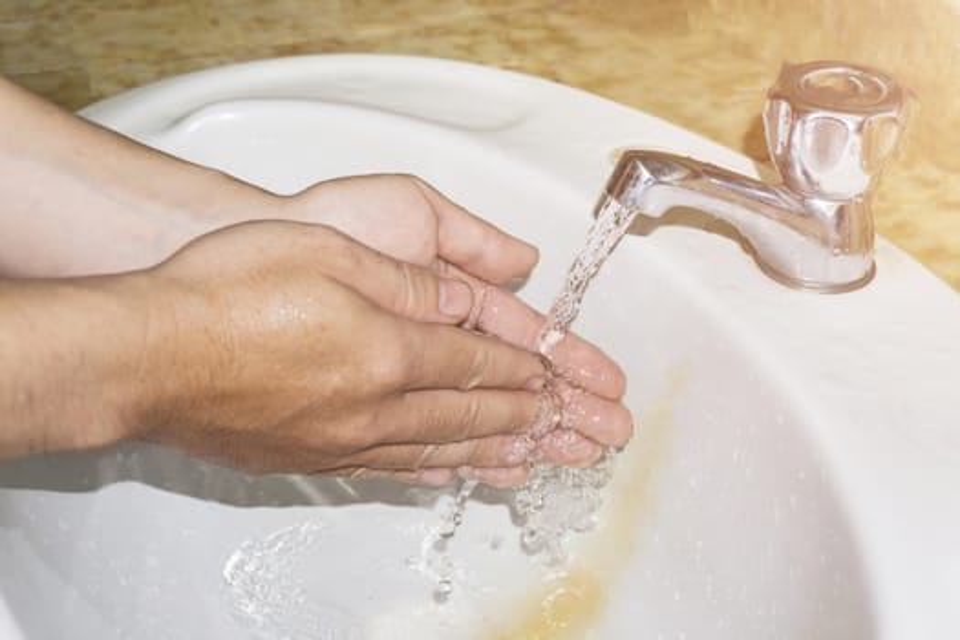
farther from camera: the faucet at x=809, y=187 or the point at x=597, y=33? The point at x=597, y=33
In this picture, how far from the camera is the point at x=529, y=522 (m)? Approximately 1.084 meters
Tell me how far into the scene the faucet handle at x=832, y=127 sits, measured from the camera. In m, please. Approximately 0.903 meters
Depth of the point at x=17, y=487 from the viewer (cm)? Approximately 96.9 centimeters
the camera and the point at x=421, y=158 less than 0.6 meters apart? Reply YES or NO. NO
